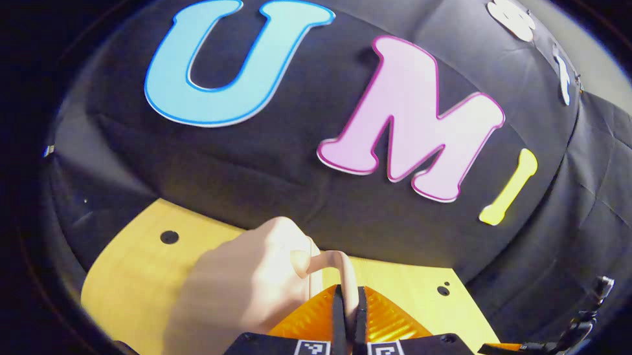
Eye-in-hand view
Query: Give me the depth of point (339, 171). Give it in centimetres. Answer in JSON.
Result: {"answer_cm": 44.0}
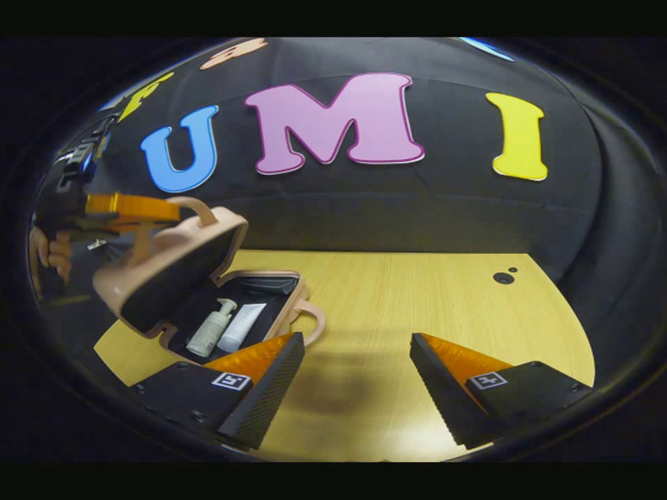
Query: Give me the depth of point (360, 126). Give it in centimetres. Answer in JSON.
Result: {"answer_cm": 32.6}
